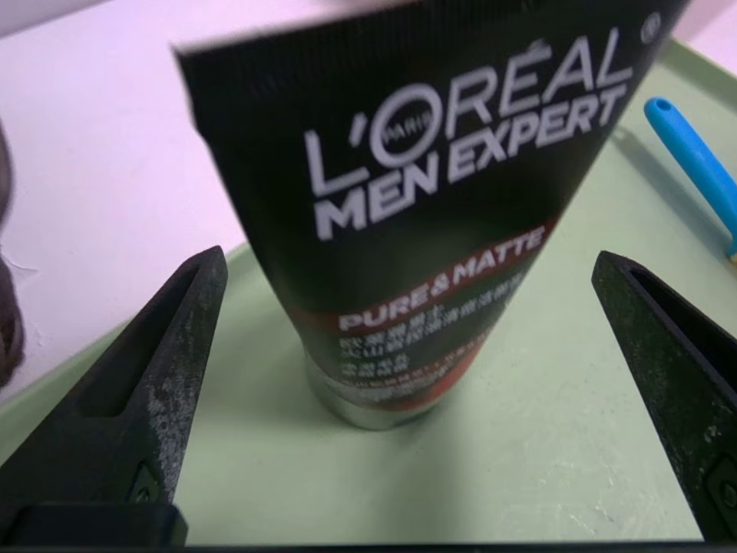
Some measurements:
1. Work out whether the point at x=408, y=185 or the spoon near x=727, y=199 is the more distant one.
The spoon near x=727, y=199.
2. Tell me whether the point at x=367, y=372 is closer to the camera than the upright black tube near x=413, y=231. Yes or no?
No.
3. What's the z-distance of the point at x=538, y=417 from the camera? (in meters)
0.163 meters.
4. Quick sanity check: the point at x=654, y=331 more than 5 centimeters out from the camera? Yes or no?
Yes.
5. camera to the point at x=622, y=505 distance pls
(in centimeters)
15.2 centimeters.
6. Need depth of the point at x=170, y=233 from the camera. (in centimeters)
18.7 centimeters.
